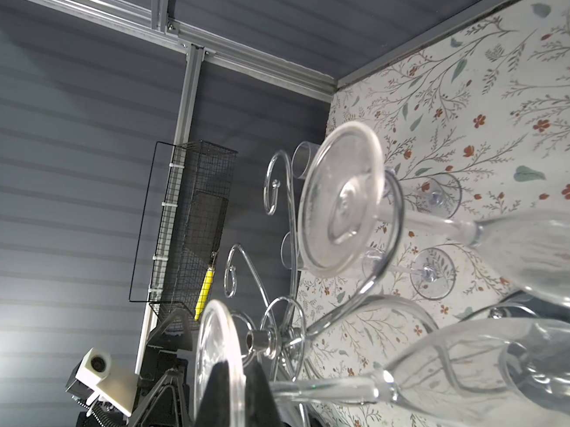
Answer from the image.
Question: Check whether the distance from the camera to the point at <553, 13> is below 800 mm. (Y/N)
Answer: Y.

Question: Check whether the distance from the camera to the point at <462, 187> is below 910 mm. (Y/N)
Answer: Y.

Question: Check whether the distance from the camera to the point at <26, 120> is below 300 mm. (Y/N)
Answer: N.

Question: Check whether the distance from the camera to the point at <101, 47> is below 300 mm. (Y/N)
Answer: N.

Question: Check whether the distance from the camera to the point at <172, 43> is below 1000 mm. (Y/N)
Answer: Y.

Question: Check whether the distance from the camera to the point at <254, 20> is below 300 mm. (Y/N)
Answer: N.

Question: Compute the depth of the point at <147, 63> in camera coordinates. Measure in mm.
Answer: 650 mm.

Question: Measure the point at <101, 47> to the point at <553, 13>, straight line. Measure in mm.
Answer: Looks like 766 mm.

